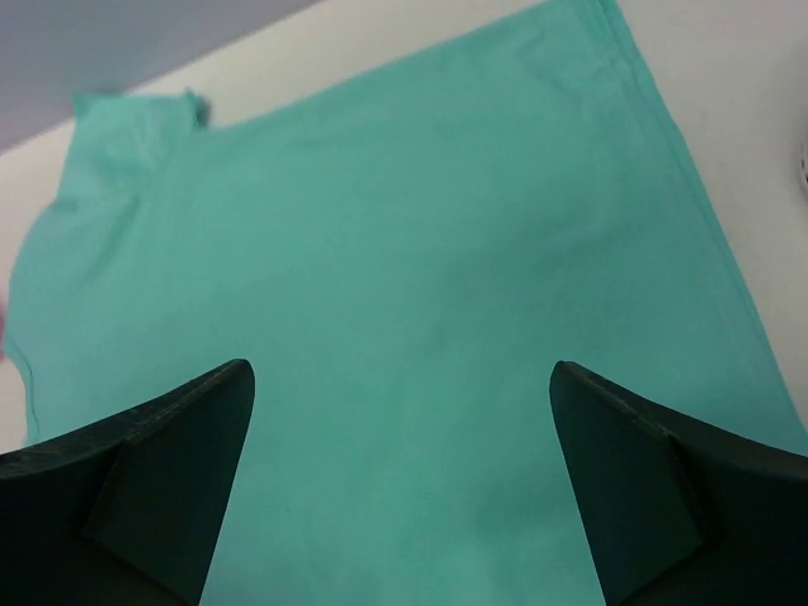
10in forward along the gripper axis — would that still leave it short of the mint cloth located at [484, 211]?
no
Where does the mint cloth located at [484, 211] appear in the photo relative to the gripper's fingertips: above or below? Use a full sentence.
In the photo, the mint cloth located at [484, 211] is above the gripper's fingertips.
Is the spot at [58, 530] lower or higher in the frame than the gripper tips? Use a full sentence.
In the frame, the spot at [58, 530] appears lower than the gripper tips.
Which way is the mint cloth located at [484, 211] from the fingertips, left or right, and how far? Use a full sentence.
The side offset from the fingertips to the mint cloth located at [484, 211] works out to 2.6in right.
